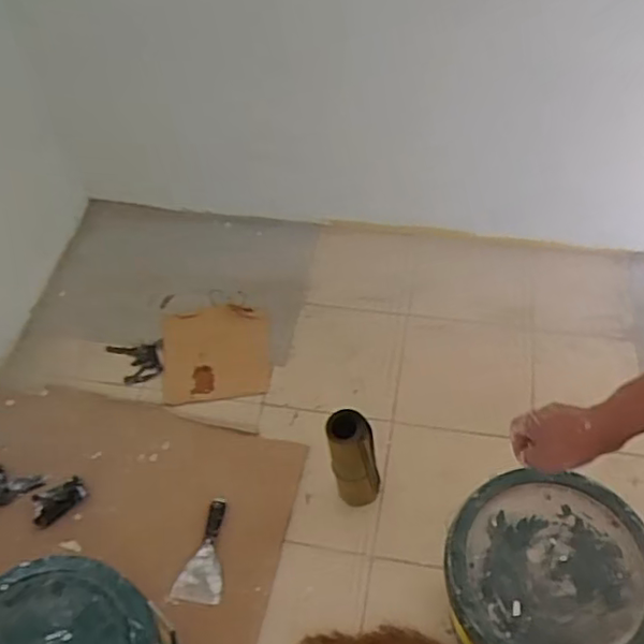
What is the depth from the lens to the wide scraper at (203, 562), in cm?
139.8
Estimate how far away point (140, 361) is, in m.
1.71
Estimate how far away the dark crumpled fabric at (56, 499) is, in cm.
148.6
